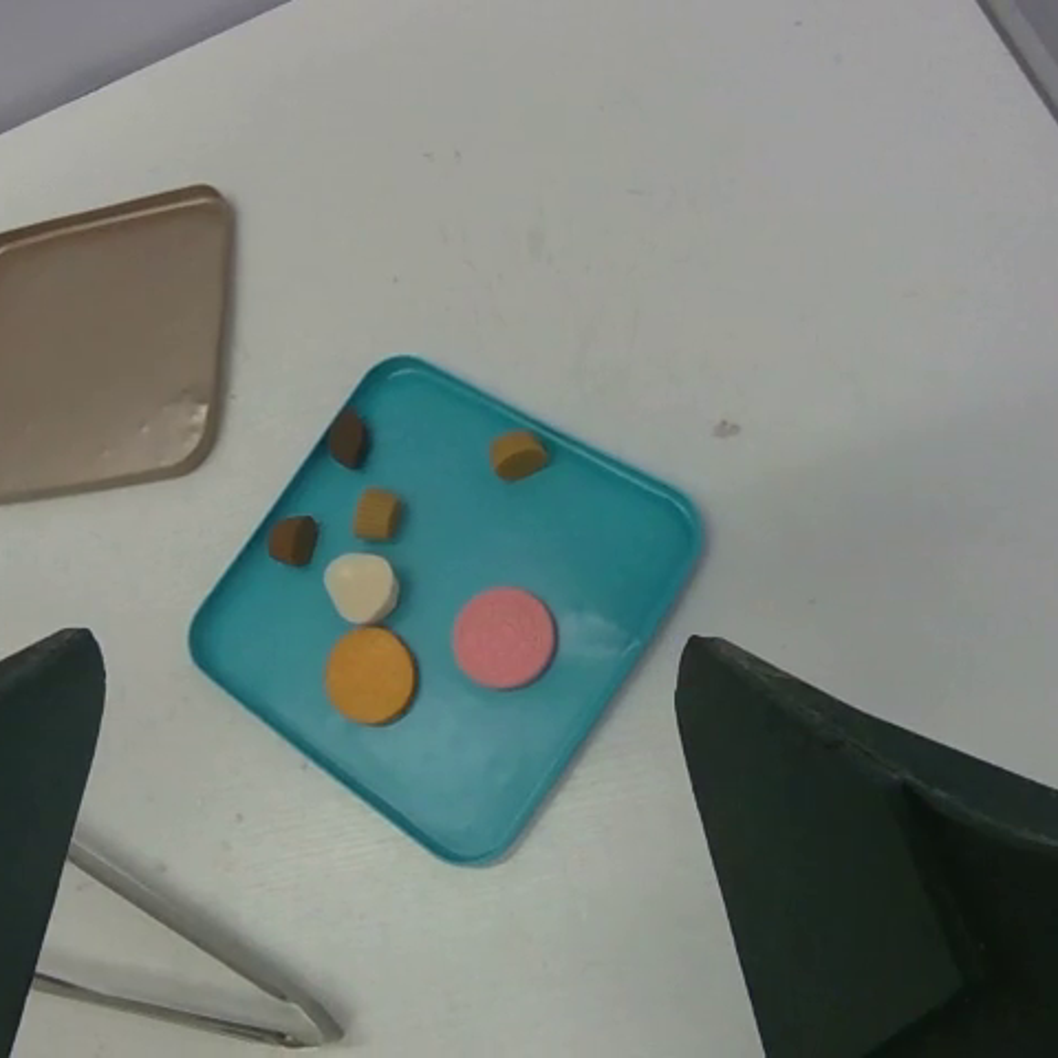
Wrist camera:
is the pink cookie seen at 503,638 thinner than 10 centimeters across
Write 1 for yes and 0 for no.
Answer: 1
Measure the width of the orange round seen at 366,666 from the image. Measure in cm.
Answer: 4.1
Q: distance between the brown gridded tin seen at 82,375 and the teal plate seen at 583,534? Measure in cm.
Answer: 30.8
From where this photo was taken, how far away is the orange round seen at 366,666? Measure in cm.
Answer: 42.6
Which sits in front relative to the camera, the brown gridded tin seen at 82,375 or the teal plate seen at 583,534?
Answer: teal plate
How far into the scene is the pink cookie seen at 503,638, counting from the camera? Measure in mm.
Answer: 413
